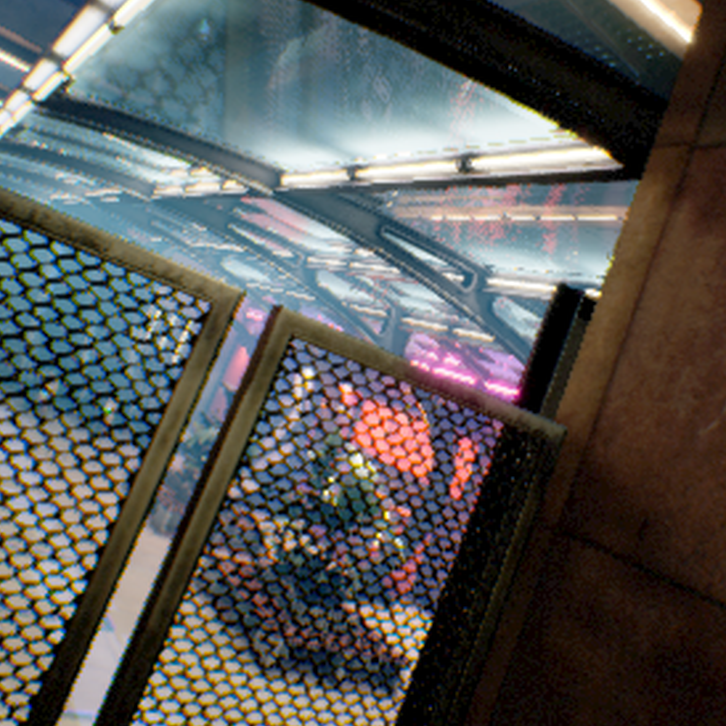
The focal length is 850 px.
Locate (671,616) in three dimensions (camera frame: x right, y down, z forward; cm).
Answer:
(91, 73, 249)

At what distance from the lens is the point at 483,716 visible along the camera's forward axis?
9.91 ft

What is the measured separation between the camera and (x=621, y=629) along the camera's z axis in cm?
263

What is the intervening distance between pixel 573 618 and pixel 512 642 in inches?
11.5

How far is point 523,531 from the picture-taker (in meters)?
2.98

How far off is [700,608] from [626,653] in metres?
0.30

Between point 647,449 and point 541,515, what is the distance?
0.51 m

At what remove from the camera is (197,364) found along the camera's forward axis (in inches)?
94.1

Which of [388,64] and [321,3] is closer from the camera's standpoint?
[321,3]

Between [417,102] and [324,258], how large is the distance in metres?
15.2

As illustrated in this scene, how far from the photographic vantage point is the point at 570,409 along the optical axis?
3.13m

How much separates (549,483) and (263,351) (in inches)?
49.2

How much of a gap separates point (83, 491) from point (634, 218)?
2047 centimetres

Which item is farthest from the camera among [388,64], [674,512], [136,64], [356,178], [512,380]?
[136,64]

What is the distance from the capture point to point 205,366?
7.87 feet

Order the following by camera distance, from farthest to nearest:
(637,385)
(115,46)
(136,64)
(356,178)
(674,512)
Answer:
(136,64), (115,46), (356,178), (637,385), (674,512)

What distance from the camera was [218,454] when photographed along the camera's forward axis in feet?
8.08

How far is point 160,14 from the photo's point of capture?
93.9 ft

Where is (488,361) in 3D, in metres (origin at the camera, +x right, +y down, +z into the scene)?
(3.70, -0.12, 24.12)

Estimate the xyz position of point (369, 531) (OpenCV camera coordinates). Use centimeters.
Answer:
(34, 462, 2483)

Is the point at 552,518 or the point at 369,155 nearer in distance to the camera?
the point at 552,518

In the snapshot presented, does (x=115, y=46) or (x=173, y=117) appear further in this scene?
(x=173, y=117)

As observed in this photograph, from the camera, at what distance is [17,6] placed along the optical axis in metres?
35.9
